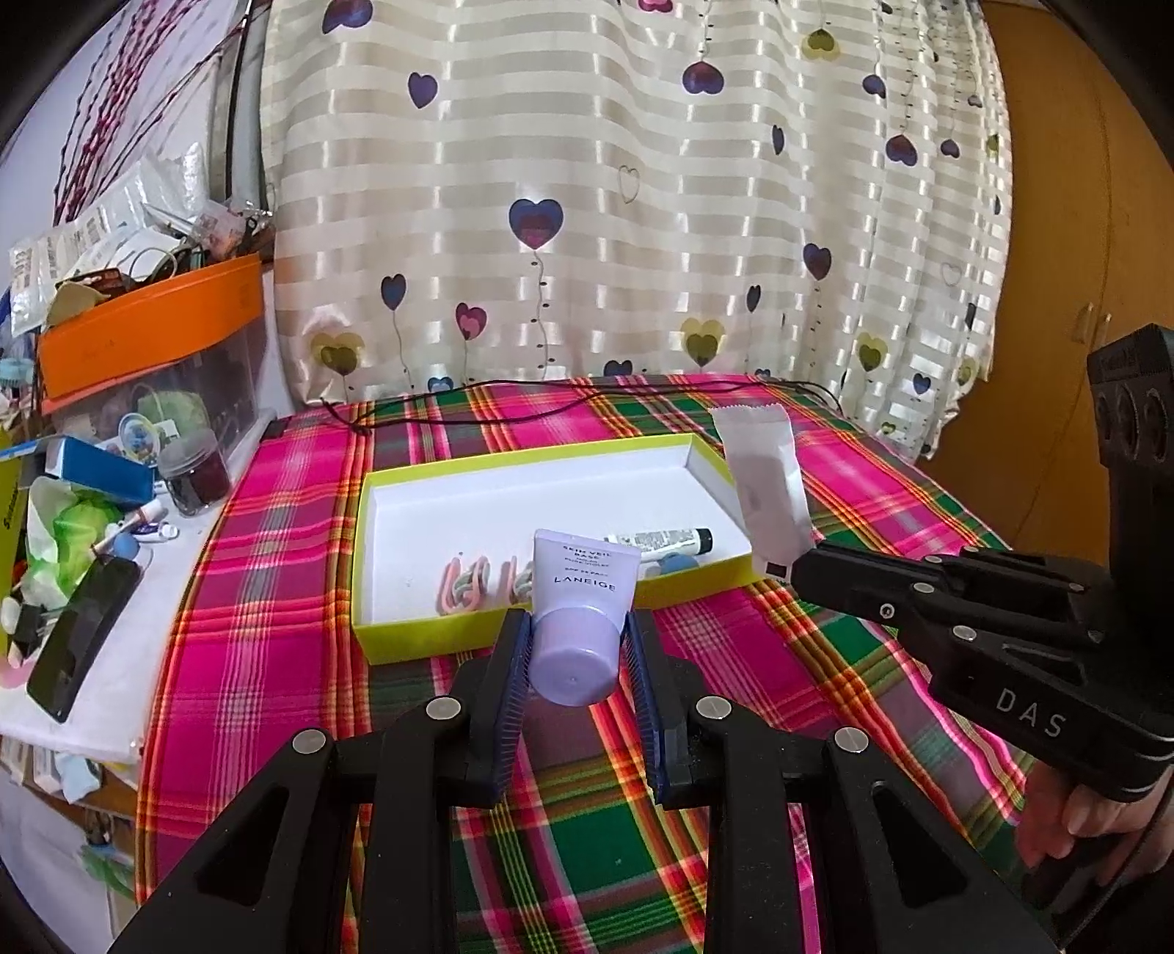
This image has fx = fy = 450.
Check whether the width of the lavender Laneige tube is under 50 millimetres.

yes

I need to know which is nearer the camera, the yellow-rimmed box or the lavender Laneige tube.

lavender Laneige tube

